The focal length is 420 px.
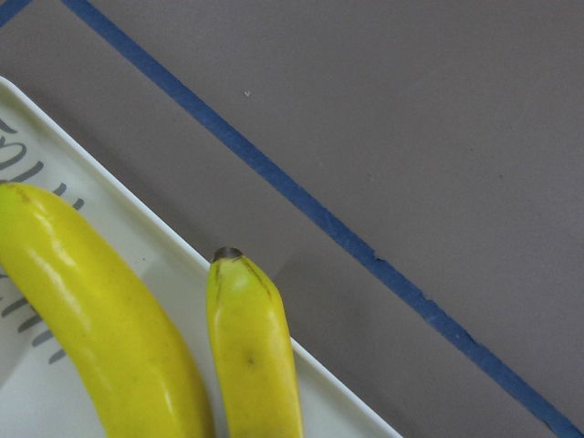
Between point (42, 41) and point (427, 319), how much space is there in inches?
9.75

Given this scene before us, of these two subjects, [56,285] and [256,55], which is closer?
[56,285]

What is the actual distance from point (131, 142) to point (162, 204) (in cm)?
3.7

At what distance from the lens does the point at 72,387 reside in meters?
0.197

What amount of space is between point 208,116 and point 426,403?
18.1 centimetres

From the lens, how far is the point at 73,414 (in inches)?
7.66

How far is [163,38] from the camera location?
0.751 ft

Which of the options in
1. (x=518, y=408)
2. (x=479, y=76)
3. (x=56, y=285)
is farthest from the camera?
(x=479, y=76)

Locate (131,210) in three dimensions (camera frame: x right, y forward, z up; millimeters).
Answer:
(-79, 209, 5)

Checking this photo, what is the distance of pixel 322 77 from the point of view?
0.755 ft

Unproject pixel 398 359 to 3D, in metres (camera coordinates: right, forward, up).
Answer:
(0.052, 0.208, -0.068)

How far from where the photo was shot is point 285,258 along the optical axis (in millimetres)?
213

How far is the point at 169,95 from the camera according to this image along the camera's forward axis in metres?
0.224

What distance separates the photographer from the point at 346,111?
22.8 cm

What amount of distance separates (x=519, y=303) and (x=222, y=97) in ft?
0.614

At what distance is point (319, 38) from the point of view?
23.4 centimetres

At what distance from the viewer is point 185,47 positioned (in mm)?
229

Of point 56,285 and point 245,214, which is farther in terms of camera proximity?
point 245,214

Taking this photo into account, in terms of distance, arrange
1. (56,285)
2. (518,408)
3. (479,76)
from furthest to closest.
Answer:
(479,76), (518,408), (56,285)

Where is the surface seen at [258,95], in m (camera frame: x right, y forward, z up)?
(-0.018, 0.226, 0.067)

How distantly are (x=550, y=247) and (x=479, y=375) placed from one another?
77 millimetres

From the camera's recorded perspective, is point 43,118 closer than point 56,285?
No

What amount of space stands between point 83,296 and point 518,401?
0.209 meters
